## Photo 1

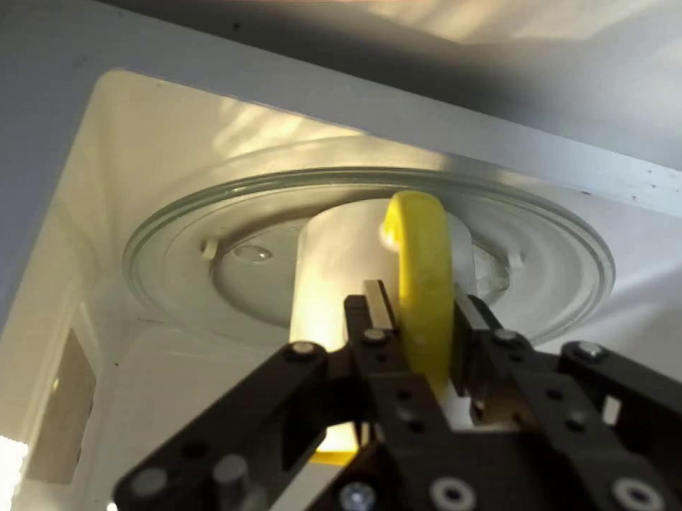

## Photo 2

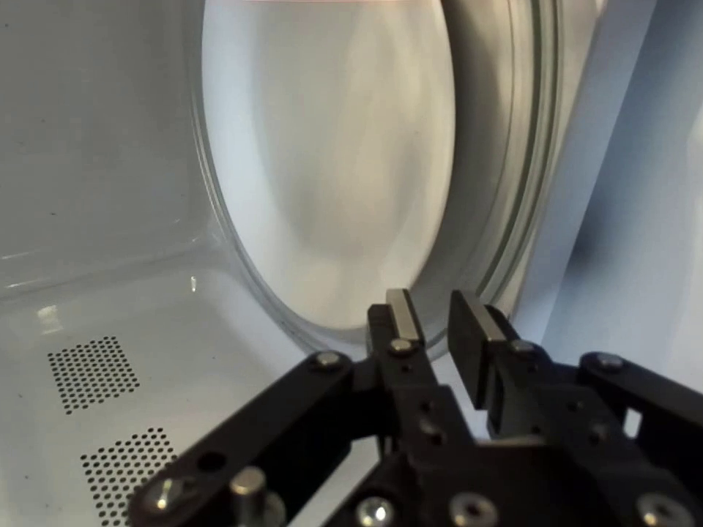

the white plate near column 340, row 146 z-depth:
0.223 m
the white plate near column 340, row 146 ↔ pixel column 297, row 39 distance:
0.057 m
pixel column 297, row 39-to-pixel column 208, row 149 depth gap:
0.114 m
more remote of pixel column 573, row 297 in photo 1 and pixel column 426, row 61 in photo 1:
pixel column 573, row 297 in photo 1
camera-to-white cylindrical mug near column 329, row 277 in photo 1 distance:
0.192 m
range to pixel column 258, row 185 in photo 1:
0.184 m
